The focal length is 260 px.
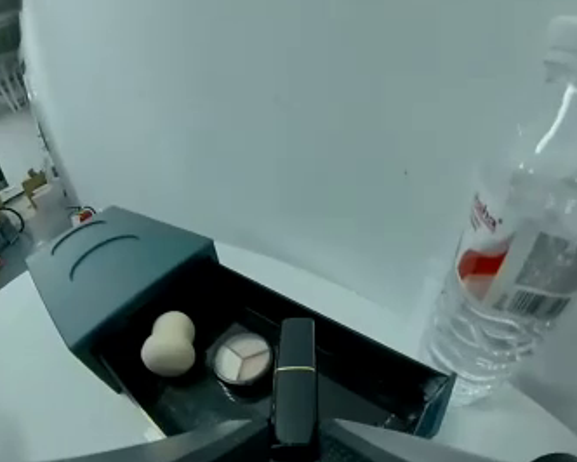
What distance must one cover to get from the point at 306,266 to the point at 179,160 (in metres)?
0.27

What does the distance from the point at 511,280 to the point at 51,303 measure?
0.34 metres

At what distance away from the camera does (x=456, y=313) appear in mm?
124

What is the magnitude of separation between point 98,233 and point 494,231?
1.258 ft

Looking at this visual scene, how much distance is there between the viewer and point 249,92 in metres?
0.24

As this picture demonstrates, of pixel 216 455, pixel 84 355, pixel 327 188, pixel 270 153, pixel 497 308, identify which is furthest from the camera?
pixel 270 153

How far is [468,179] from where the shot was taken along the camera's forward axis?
0.14 m

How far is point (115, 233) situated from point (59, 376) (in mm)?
172

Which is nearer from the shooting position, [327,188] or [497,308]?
[497,308]

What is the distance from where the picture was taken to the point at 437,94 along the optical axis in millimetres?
140

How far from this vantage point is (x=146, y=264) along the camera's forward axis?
0.729 ft

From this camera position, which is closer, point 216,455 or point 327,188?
point 216,455

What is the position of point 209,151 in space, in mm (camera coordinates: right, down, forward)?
(-100, -103, 336)

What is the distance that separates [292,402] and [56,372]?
0.28 meters

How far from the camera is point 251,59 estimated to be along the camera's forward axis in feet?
0.74

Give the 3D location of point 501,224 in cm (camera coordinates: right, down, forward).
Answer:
(8.8, -0.7, 9.2)

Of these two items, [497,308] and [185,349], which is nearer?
[497,308]

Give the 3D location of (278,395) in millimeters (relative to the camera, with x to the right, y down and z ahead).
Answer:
(-5, 72, 101)

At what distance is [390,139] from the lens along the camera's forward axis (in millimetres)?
173

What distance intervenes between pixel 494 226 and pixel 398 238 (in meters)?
0.10

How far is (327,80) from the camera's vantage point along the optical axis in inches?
7.38

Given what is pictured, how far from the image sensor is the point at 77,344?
148mm

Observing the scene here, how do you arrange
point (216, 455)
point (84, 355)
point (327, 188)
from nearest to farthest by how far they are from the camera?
1. point (216, 455)
2. point (84, 355)
3. point (327, 188)
